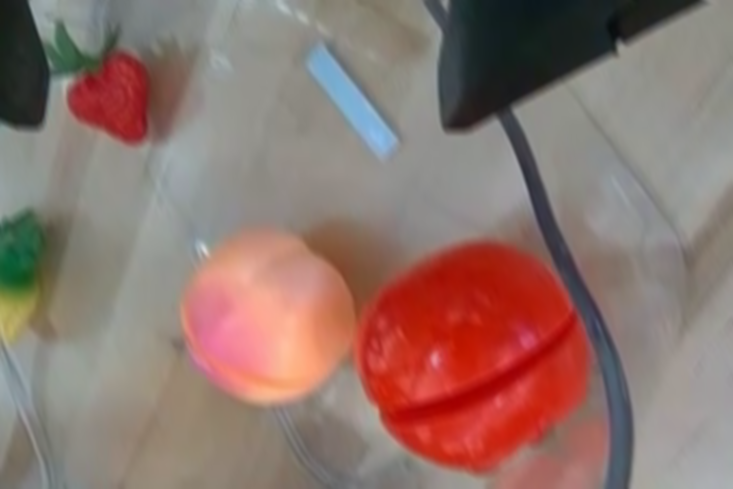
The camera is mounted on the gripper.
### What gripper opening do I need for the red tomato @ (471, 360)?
0.050 m.

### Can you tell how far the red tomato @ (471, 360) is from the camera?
0.150 m.

